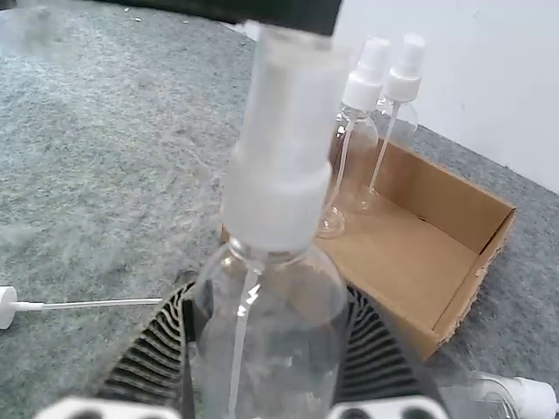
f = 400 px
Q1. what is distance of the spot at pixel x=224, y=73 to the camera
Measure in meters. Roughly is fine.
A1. approx. 0.51 m

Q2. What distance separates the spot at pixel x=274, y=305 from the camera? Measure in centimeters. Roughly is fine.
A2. approx. 10 cm

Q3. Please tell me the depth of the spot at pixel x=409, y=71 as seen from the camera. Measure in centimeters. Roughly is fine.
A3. approx. 30 cm

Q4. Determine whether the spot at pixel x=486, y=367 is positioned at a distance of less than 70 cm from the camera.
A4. yes

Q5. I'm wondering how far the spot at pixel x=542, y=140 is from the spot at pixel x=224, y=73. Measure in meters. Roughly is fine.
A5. approx. 0.38 m

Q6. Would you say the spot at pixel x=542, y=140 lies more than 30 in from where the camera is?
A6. no

